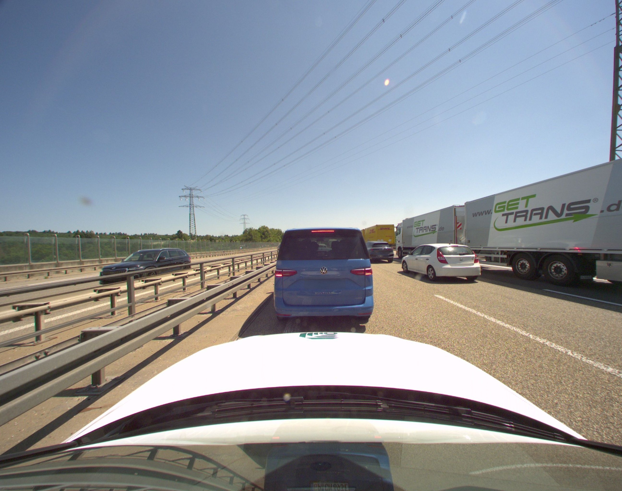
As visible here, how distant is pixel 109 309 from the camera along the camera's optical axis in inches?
228

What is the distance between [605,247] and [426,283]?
4.70 meters

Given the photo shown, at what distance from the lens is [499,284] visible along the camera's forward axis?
27.3ft

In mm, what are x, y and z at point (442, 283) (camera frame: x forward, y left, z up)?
(8588, -4702, -1437)

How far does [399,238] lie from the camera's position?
22.8 meters

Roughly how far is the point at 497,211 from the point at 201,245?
48546 mm

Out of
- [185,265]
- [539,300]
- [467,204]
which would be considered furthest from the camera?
[467,204]

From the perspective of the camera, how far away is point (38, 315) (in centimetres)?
395

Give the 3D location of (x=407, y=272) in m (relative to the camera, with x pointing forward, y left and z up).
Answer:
(11.84, -4.71, -1.41)

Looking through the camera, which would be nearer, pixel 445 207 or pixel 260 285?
pixel 260 285

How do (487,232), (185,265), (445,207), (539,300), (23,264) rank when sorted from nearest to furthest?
(185,265)
(539,300)
(487,232)
(445,207)
(23,264)

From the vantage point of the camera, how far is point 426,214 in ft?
56.0

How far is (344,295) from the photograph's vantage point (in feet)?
13.6

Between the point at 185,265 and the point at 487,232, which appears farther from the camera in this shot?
the point at 487,232

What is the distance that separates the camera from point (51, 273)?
2052cm

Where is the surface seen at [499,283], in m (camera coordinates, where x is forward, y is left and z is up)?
(8.44, -6.67, -1.40)

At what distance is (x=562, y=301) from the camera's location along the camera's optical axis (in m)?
5.80

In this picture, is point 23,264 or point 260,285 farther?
point 23,264

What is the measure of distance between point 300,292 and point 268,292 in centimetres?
321

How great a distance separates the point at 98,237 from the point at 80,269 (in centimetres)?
475

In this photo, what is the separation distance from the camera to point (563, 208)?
7612 millimetres

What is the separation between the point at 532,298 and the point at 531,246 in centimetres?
370

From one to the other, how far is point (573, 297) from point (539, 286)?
1509 mm
